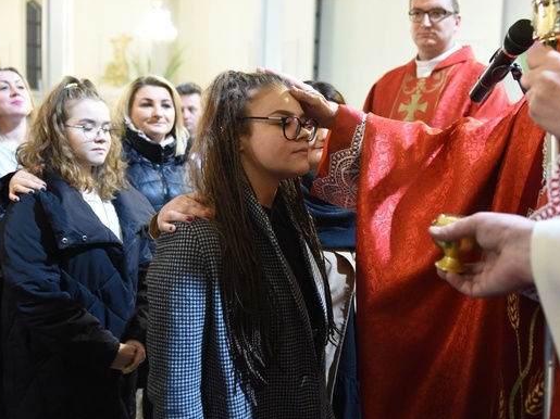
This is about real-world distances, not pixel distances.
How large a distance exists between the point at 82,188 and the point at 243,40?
324 inches

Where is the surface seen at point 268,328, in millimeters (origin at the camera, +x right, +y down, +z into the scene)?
(-29, 291, 1399)

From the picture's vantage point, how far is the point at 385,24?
9048 millimetres

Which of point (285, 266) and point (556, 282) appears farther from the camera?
point (285, 266)

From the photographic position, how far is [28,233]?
2.00 meters

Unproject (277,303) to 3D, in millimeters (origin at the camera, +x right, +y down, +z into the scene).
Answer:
(-5, 234, 1426)

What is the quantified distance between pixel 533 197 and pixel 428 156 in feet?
1.11

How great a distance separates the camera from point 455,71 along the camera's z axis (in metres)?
3.21

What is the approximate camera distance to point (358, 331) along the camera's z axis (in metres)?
1.48

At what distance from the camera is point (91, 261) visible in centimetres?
207

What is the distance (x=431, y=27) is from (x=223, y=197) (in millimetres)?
2243

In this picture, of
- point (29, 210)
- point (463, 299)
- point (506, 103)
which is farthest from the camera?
point (506, 103)

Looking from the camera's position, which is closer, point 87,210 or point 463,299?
point 463,299

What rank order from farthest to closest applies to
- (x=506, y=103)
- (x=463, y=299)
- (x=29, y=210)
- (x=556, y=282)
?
(x=506, y=103)
(x=29, y=210)
(x=463, y=299)
(x=556, y=282)

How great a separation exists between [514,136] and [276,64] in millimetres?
4305

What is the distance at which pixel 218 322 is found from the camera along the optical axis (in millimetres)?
1375

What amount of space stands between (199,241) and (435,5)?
238cm

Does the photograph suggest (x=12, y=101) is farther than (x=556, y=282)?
Yes

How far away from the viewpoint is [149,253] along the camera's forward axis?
98.5 inches

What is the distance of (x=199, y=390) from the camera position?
135 cm

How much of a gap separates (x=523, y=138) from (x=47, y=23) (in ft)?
18.9

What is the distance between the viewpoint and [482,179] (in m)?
1.36

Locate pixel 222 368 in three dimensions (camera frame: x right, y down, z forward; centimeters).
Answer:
(-14, 38, 136)
